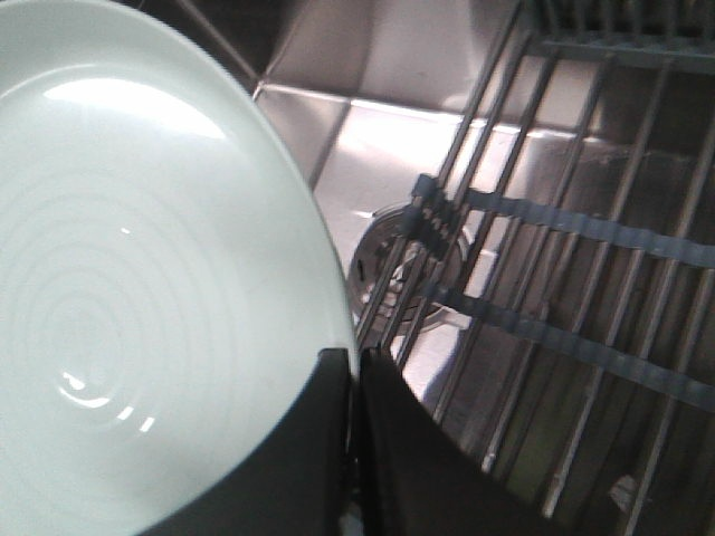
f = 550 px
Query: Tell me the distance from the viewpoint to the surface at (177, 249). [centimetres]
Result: ~16.2 cm
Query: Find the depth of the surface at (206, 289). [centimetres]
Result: ~16.0 cm
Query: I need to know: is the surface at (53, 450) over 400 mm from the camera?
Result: no
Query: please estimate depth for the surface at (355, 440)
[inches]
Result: ~4.3 in
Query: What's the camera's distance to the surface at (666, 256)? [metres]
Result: ~0.290 m
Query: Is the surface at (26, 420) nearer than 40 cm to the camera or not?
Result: yes
